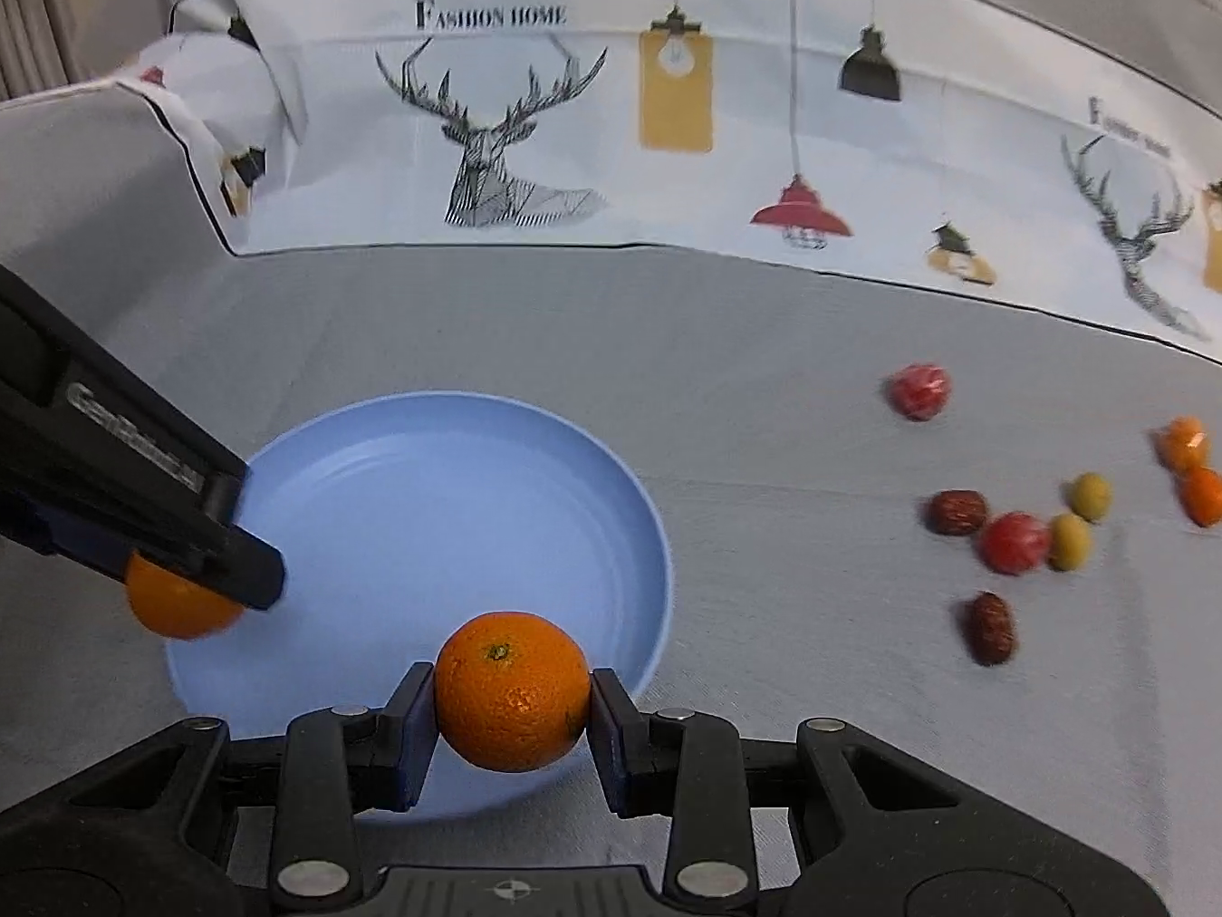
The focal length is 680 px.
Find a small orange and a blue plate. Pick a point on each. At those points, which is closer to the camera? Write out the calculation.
Small orange: pixel (513, 682), depth: about 12.5 cm
Blue plate: pixel (412, 515), depth: about 29.5 cm
Compare the depths: 12.5 < 29.5
Closer: small orange
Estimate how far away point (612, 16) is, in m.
0.437
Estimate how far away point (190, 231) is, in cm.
43.0
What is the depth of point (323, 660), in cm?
25.2
